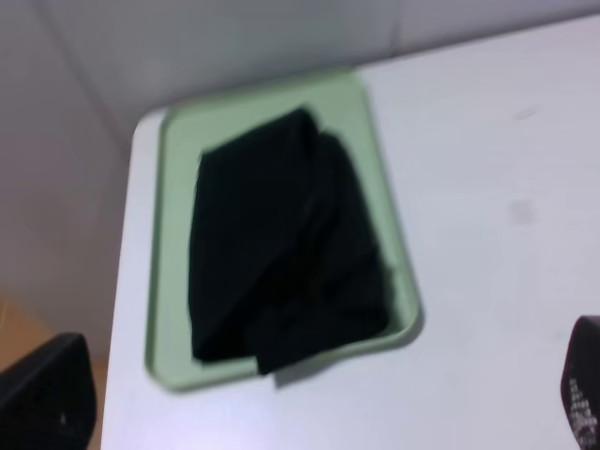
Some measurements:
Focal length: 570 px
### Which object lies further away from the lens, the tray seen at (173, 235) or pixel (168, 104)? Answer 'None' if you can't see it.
pixel (168, 104)

